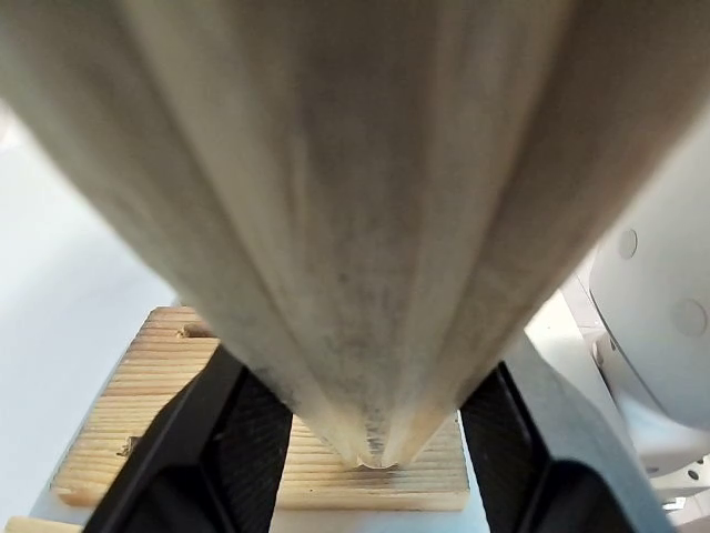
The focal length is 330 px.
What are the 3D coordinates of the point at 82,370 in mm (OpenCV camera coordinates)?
(-217, 63, 256)

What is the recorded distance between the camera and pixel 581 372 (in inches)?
10.24

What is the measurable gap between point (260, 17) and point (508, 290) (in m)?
0.04

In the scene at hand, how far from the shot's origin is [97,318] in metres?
0.29

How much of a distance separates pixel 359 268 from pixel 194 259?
0.079 feet

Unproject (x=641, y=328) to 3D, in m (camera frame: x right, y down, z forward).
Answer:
(0.177, 0.026, 0.217)

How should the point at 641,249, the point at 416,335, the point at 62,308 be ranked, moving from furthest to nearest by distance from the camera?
the point at 62,308 → the point at 641,249 → the point at 416,335

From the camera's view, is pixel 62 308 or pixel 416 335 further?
pixel 62 308

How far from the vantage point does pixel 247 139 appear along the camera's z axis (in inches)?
1.47

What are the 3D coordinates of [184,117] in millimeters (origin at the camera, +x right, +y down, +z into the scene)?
(-20, -18, 36)

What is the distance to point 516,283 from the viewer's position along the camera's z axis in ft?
0.17

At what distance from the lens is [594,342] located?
10.99 inches

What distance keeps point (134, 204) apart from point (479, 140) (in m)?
0.04

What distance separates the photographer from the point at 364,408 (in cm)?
7.3

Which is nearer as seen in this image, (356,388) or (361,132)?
(361,132)

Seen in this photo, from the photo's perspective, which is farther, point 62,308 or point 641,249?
point 62,308

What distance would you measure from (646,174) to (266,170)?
4.5cm

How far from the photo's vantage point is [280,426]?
0.08 m

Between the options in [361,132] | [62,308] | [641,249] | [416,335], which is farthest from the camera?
[62,308]

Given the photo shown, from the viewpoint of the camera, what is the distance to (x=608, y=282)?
246 mm

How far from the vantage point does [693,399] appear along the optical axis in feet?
0.61

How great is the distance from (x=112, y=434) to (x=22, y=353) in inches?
5.54

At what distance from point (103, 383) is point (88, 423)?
4.7 centimetres
